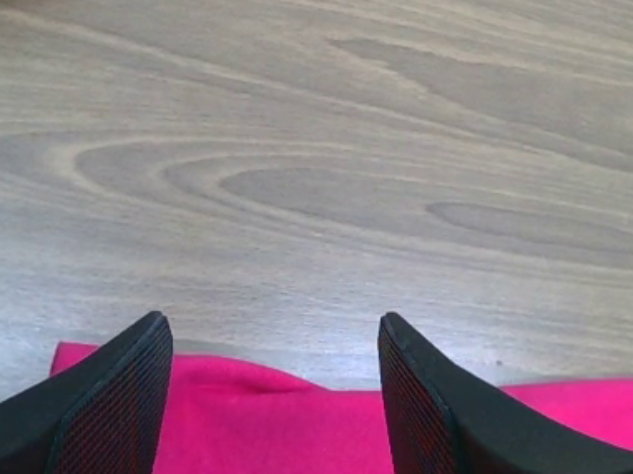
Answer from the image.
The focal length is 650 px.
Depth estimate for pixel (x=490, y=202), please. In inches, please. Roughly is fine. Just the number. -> 12
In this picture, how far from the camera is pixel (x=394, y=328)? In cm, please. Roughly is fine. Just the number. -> 13
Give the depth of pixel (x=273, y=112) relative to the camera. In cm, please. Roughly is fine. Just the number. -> 28
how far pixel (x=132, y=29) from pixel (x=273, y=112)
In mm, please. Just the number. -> 67
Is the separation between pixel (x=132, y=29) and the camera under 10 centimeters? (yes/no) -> no
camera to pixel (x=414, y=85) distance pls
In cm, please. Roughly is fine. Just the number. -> 31
